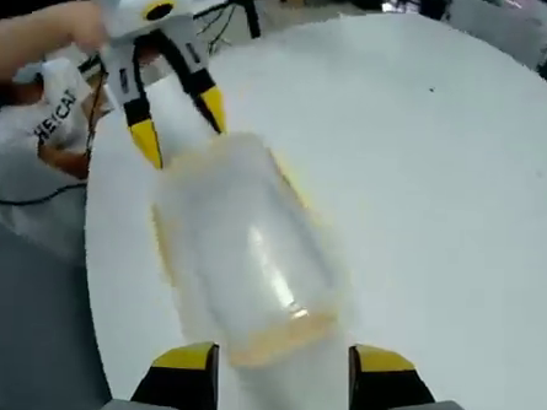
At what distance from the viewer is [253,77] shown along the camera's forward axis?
460mm

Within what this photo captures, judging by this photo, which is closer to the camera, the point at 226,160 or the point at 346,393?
the point at 346,393

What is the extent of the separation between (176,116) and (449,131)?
442 mm

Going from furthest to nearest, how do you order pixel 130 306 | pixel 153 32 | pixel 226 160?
1. pixel 226 160
2. pixel 130 306
3. pixel 153 32

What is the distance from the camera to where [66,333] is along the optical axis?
0.211 metres

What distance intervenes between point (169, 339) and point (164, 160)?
10.00 inches

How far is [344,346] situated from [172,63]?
29.9 cm

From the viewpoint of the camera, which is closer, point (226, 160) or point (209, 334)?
point (209, 334)

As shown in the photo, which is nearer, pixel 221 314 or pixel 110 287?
pixel 221 314

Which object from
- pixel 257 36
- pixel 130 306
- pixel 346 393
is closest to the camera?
pixel 346 393

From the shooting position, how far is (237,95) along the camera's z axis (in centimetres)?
42.7

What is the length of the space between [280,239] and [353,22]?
2.523ft

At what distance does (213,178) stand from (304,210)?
122 mm

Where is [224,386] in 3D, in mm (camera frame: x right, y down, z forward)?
(-41, 146, 172)

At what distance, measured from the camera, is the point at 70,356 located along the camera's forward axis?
7.54 inches

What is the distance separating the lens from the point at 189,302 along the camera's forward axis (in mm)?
223

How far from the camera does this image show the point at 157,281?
243mm

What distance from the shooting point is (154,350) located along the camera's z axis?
200 millimetres

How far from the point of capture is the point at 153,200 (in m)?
0.314

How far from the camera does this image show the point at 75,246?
31.7 centimetres

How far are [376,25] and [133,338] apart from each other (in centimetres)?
92.3

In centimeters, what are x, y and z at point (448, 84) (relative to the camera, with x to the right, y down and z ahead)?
(32.0, -23.7, 36.9)

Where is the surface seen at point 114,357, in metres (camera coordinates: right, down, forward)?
(-0.168, 0.153, 0.199)
